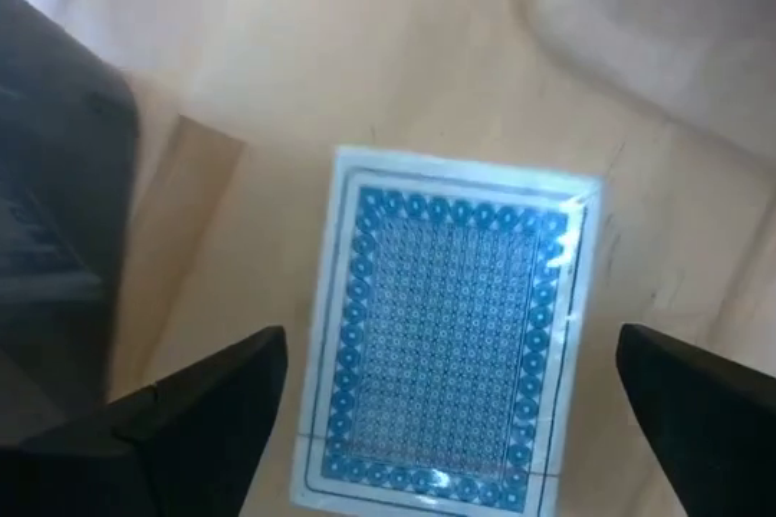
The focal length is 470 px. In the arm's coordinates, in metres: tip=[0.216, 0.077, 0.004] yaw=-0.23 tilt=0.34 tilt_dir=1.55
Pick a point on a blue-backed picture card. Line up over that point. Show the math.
Blue-backed picture card: at (453, 338)
Spot straight below the gripper: (456, 340)
Error right in the image ≈ -0.001 m
Error up in the image ≈ 0.001 m
Image right, in the arm's axes = (cos(yaw), sin(yaw)) = (cos(-0.23), sin(-0.23)) = (0.974, -0.228)
Image up, in the arm's axes = (-sin(yaw), cos(yaw)) = (0.228, 0.974)
Move = error right × image right + error up × image up = -0.001 × (0.974, -0.228) + 0.001 × (0.228, 0.974) = (-0.001, 0.001) m
Target = tip + move = (0.216, 0.077) + (-0.001, 0.001) = (0.215, 0.078) m
Length of the move = √((-0.001)² + 0.001²) = 0.001 m
Lined up before the move (within 0.02 m)? 0.001 < 0.02, so yes
